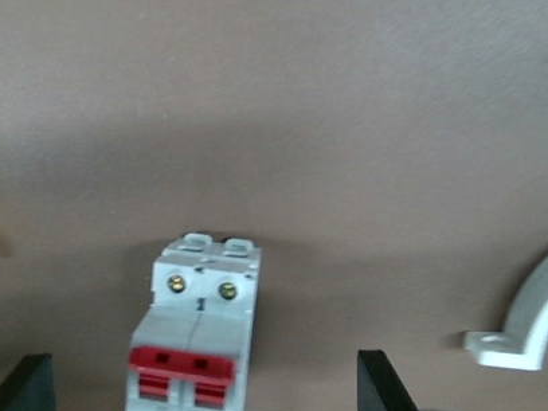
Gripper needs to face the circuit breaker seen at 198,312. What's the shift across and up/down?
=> Translate 0.003 meters to the left and 0.009 meters up.
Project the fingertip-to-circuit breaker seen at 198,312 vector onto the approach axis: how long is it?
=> 0.018 meters from the fingertips.
